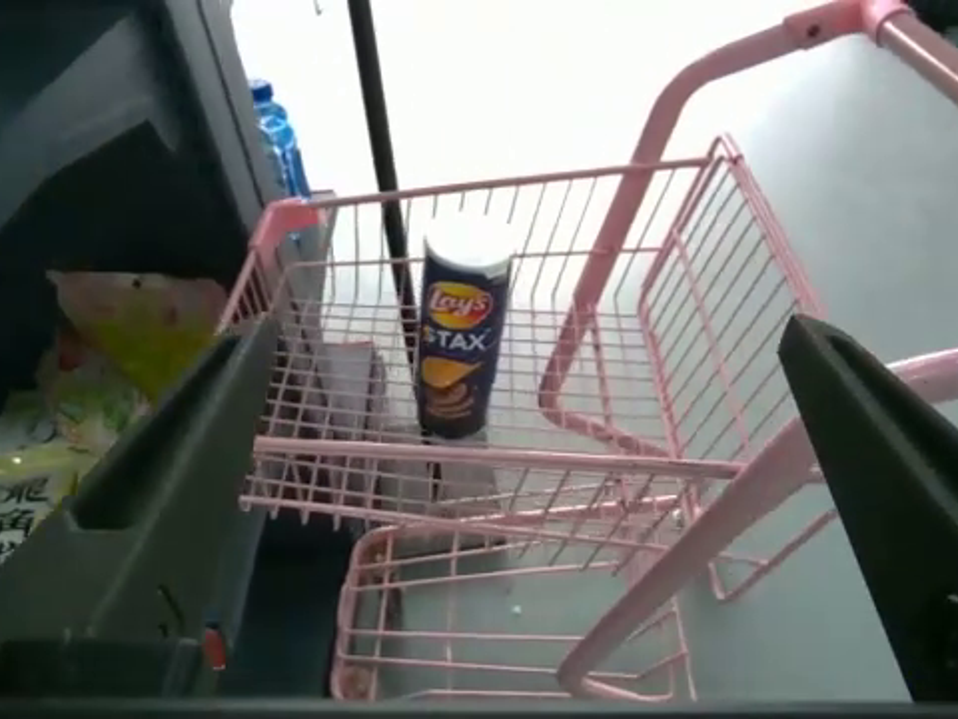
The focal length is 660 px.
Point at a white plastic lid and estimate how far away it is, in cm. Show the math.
Location: (470, 242)
Edges: (424, 234), (513, 252)
Apparent size = √((513 − 424)² + (252 − 234)²) = 91 px
Real size ≈ 6.5 cm
Depth = focal length × real size ÷ apparent size = 660 × 6.5 ÷ 91 = 47.1 cm
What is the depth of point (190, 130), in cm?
54.2
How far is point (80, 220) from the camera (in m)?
0.605
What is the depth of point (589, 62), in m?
2.645
